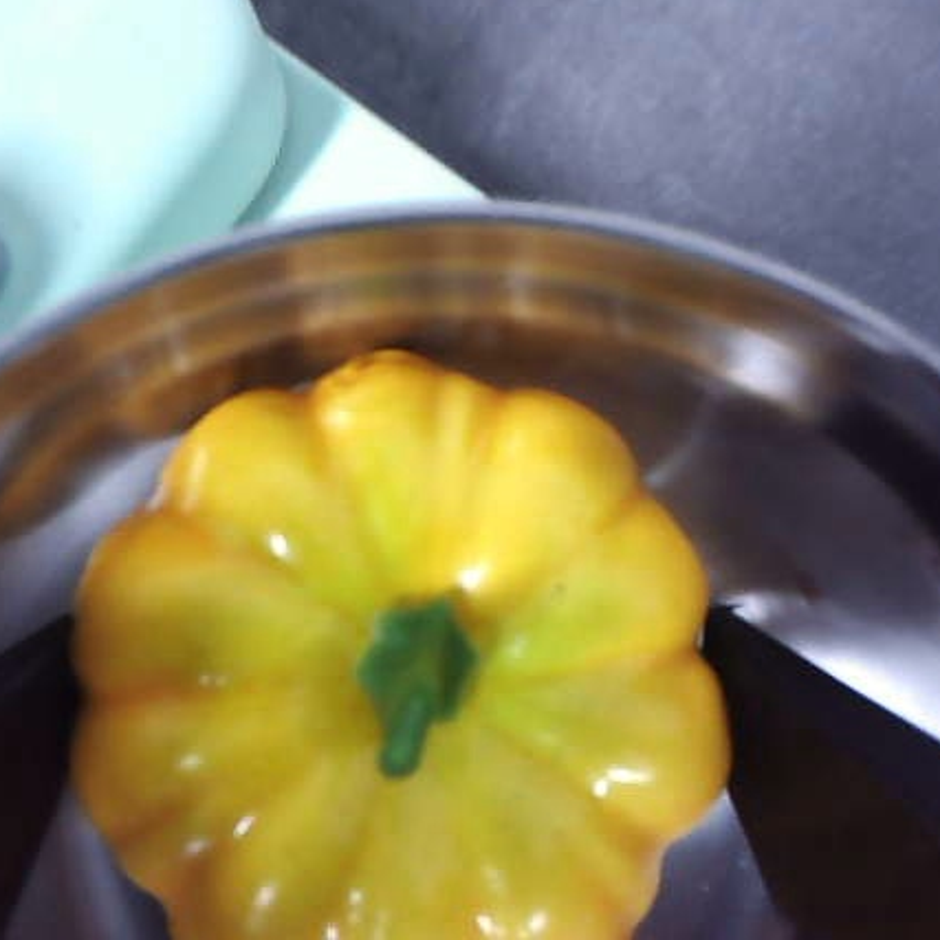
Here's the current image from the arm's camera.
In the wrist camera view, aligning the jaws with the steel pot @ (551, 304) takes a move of 1.7 centimeters to the right and 4.2 centimeters up.
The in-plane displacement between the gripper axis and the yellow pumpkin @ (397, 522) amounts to 0.0 centimeters to the left and 2.2 centimeters up.
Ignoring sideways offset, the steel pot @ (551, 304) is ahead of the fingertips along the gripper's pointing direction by 0.6 centimeters.
